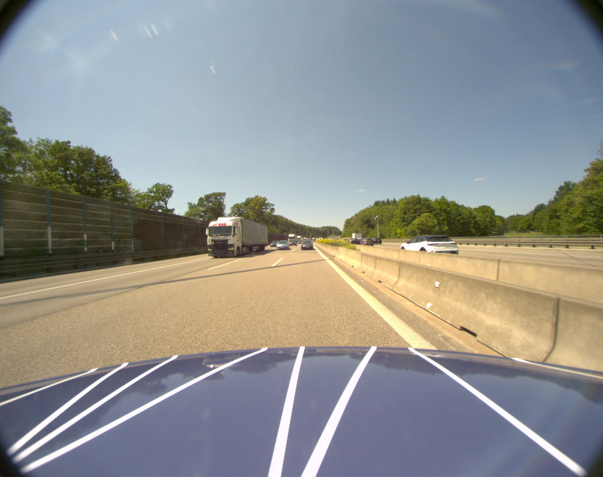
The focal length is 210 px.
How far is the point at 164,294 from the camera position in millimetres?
6937

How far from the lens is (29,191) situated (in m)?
11.9

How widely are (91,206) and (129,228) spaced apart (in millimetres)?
3453

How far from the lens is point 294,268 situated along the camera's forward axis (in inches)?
476

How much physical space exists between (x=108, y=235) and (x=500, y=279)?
74.7ft

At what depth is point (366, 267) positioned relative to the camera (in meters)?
8.49

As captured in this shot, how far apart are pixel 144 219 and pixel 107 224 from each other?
3.92 metres

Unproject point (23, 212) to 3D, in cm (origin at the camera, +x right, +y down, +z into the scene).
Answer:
(-1519, -154, 1152)

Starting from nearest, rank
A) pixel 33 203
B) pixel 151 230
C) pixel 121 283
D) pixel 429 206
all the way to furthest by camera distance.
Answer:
pixel 121 283 < pixel 33 203 < pixel 151 230 < pixel 429 206

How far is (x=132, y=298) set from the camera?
653 cm

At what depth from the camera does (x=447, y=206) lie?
74.4m

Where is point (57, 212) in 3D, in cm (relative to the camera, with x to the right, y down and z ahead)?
(-1519, -172, 1309)

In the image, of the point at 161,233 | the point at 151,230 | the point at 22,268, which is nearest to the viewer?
the point at 22,268

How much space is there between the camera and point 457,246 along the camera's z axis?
9540mm

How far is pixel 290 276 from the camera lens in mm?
9542

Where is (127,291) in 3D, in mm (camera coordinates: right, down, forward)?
(-6244, 1810, 7557)

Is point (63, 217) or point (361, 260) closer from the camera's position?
point (361, 260)

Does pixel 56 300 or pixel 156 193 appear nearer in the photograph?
pixel 56 300

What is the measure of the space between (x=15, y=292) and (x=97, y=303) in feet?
16.4

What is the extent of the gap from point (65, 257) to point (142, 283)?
9.45 meters

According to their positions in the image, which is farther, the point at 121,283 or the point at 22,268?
the point at 22,268

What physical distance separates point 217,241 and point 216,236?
413 millimetres

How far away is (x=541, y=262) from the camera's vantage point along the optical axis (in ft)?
37.2
